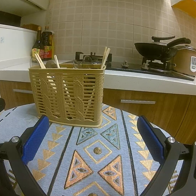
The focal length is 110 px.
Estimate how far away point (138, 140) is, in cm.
21.2
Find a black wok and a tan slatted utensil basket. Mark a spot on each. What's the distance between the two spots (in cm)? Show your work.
Black wok: at (158, 48), depth ≈ 50.1 cm
Tan slatted utensil basket: at (67, 94), depth ≈ 23.5 cm
Offset across the image ≈ 47.5 cm
Depth offset = 50.1 - 23.5 = 26.6 cm
Total distance = √(offset across the image² + depth offset²) = √(47.5² + 26.6²) = 54.4 cm
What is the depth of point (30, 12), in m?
0.750
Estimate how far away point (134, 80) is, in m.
0.351
